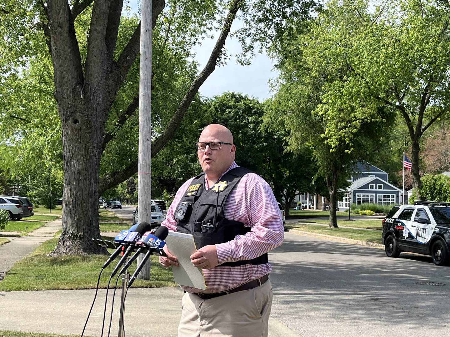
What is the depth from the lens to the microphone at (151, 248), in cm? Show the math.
Edge pixels: (144, 222), (127, 288)
Actual size across the line of sight ≈ 38.6 cm
Apparent size = sqrt((144 - 127)^2 + (288 - 222)^2) = 68 px
Focal length ≈ 500 px
Depth = focal length * actual size / apparent size = 500 * 38.6 / 68 = 283.8 cm
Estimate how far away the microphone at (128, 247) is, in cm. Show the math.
Edge pixels: (150, 226), (111, 275)
Actual size across the line of sight ≈ 36.3 cm
Apparent size = sqrt((150 - 111)^2 + (275 - 226)^2) = 63 px
Depth = focal length * actual size / apparent size = 500 * 36.3 / 63 = 288.1 cm
